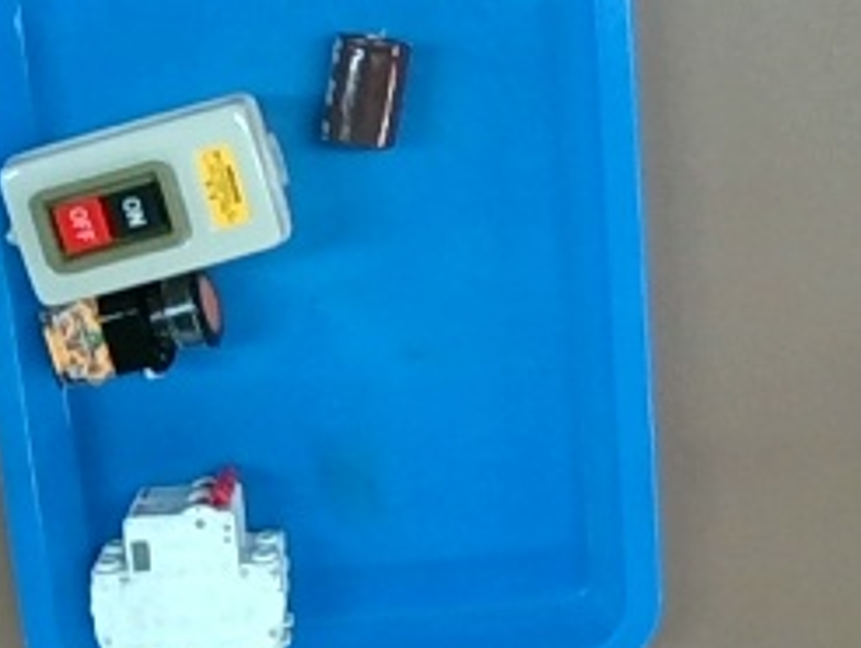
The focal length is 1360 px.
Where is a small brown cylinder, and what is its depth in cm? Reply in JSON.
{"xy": [369, 75], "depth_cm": 52.4}
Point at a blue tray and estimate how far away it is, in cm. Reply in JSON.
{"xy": [421, 390], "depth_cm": 57.2}
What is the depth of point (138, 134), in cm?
50.2
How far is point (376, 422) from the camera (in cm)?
57.5
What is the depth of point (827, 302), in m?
0.562
